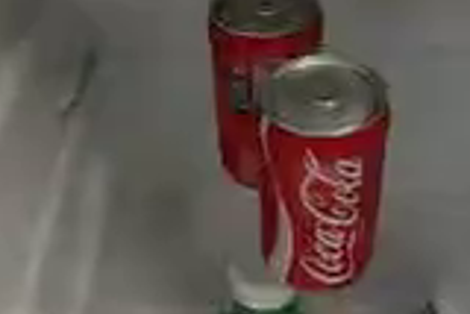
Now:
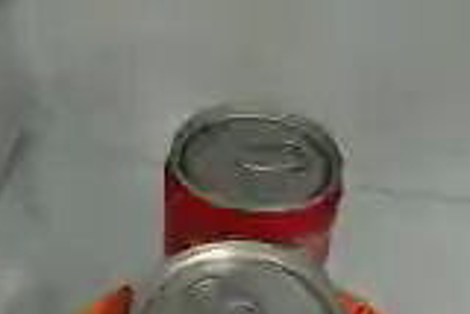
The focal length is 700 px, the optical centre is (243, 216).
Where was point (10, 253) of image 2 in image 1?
[96, 140]
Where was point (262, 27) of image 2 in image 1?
out of view
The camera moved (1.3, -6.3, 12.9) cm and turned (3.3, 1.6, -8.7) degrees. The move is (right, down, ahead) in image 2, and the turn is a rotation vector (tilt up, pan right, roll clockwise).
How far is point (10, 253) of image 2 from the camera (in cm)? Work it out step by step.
Match in image 1: (96, 140)
Lens distortion: small
Corrected for the turn = (96, 140) rotated by (-3.3, -1.6, 8.7) degrees = (87, 157)
Shift in y = 157 - 253 = -96 px
Pixels from centre = 157 - 216 = -59 px
Depth = (focal length * move down - pixels from centre * move ahead) / shift = (700 * (-6.3) - (-59) * 12.9) / (-96) = (-4410 - (-761.1)) / (-96) = -3648.9 / (-96) = 38.0 cm
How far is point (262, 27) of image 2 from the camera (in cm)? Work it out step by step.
Match in image 1: out of view, so can't triangulate
Depth ≈ 34.8 cm
